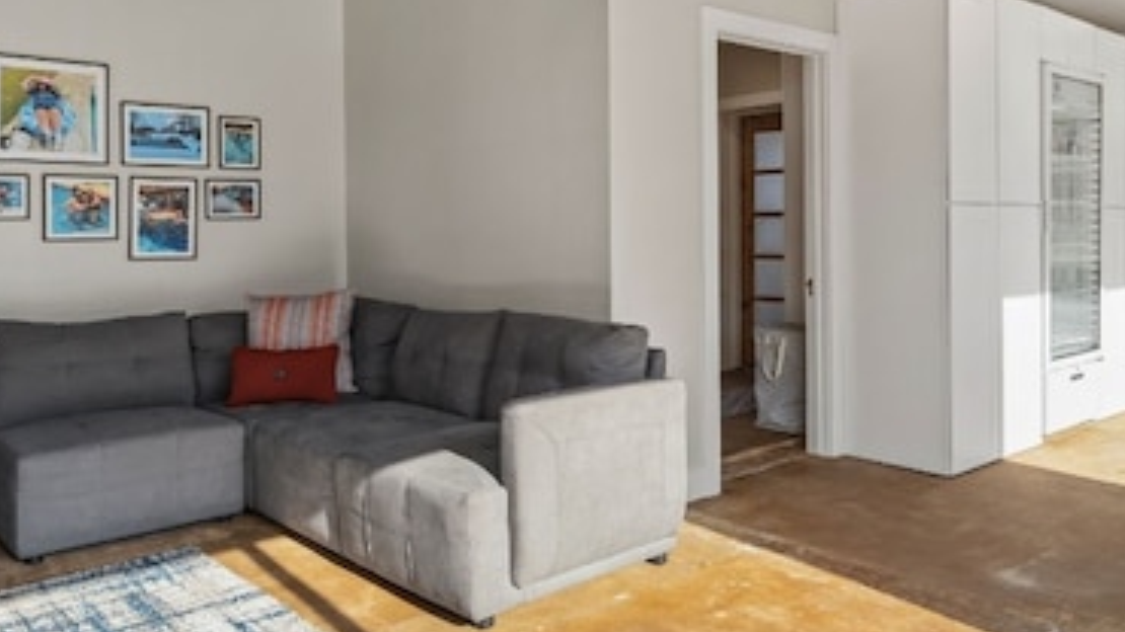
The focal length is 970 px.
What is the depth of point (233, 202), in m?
5.223
